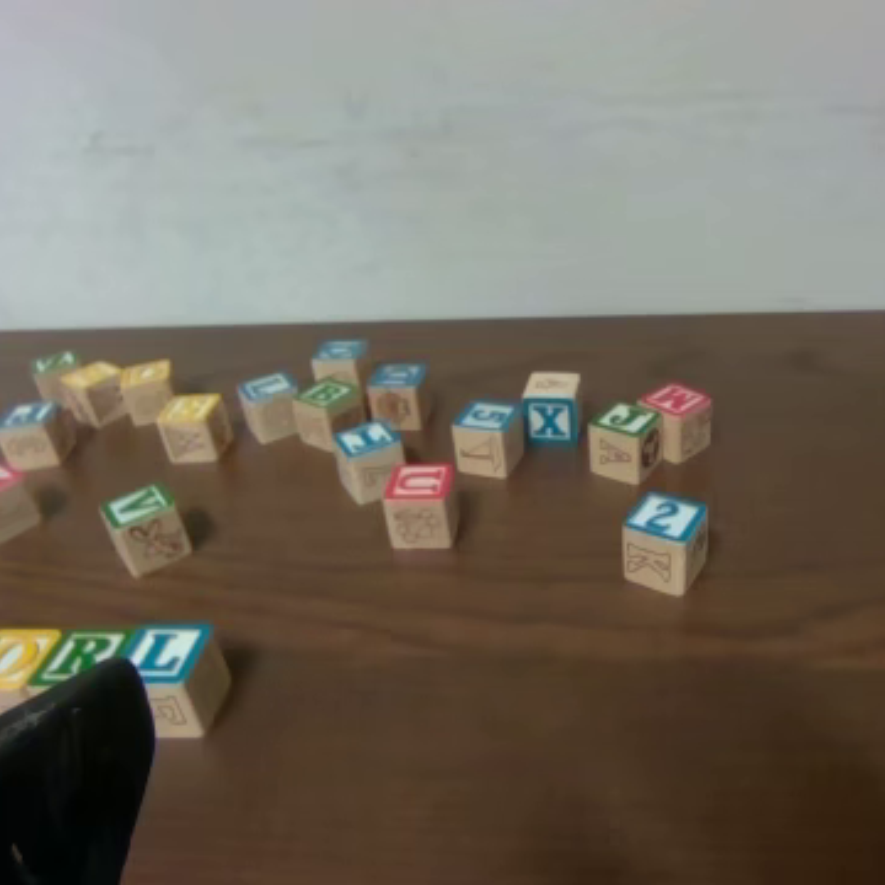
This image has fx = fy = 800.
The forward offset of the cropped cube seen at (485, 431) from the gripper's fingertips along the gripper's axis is 31.6cm.
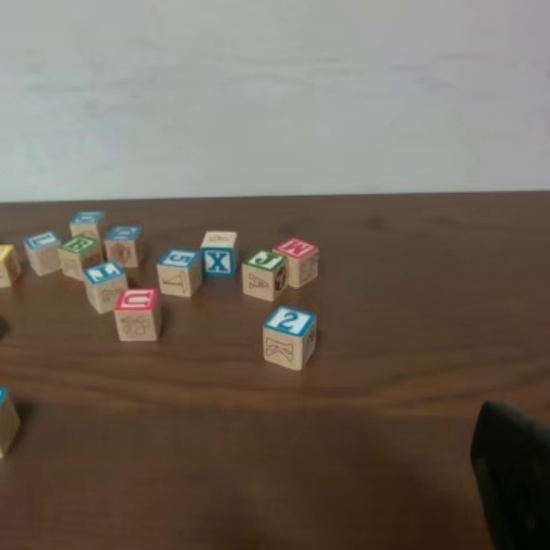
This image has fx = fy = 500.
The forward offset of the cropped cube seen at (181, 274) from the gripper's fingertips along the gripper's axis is 31.5cm.
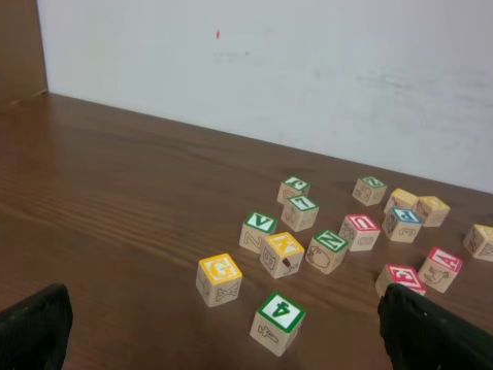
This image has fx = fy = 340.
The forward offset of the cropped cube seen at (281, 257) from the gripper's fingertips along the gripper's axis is 18.3cm.
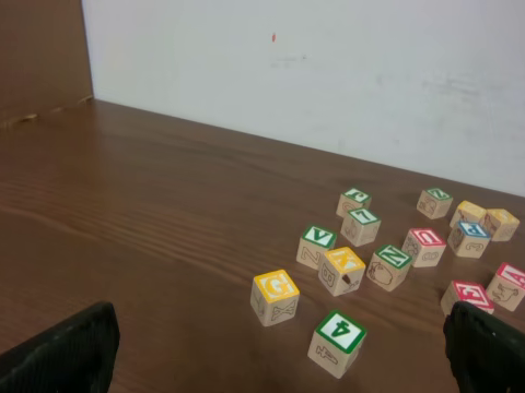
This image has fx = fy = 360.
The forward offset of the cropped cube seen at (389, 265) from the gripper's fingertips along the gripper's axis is 20.1cm.
